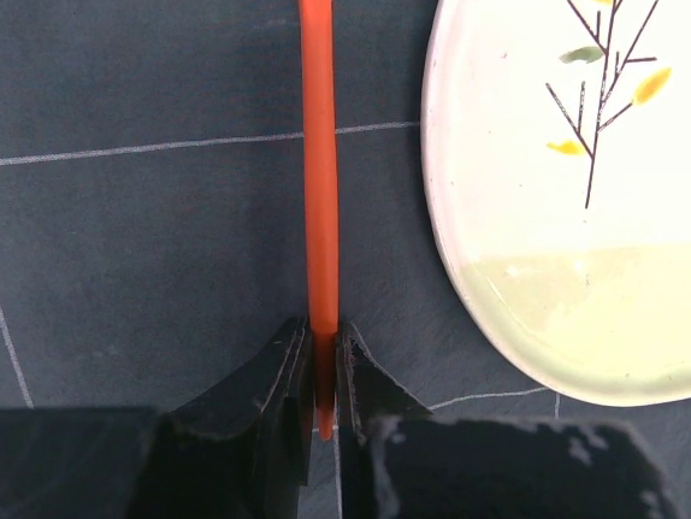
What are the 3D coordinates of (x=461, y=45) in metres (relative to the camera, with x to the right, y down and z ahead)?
(0.032, -0.058, 0.130)

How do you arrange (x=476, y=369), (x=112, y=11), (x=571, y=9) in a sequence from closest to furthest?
(x=112, y=11) → (x=571, y=9) → (x=476, y=369)

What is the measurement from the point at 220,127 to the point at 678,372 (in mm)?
191

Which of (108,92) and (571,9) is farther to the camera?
(571,9)

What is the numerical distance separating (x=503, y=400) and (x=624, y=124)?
0.335ft

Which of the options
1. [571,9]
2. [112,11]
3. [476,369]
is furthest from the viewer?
[476,369]

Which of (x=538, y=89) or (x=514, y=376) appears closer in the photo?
(x=538, y=89)

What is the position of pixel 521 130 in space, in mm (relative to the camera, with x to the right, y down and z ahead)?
(52, -38, 142)

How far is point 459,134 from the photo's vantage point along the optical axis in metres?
0.14

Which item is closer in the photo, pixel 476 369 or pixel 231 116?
pixel 231 116

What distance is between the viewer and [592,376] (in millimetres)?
173

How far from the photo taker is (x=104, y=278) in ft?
0.41

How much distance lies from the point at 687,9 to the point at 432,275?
110mm

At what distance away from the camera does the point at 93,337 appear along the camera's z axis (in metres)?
0.13

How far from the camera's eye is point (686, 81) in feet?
0.49

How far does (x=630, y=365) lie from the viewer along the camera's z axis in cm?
17.7

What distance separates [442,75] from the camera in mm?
129

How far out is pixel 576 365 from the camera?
0.17 m

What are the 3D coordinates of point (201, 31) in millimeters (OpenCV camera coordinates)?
(-36, -57, 118)

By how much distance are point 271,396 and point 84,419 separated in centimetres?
5.2

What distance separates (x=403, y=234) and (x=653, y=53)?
94mm

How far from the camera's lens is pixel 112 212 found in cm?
12.2

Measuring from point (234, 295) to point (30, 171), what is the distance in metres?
0.06
